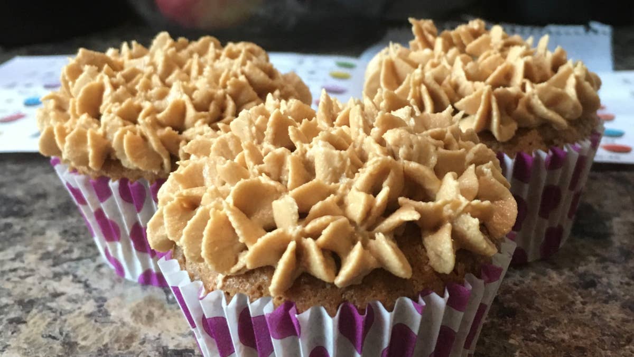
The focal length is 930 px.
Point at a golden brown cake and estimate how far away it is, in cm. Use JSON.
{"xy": [333, 202], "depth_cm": 18.0}
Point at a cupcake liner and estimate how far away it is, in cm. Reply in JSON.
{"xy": [547, 194], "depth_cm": 24.5}
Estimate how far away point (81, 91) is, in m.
0.235
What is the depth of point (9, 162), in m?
0.308
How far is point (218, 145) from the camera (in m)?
0.198
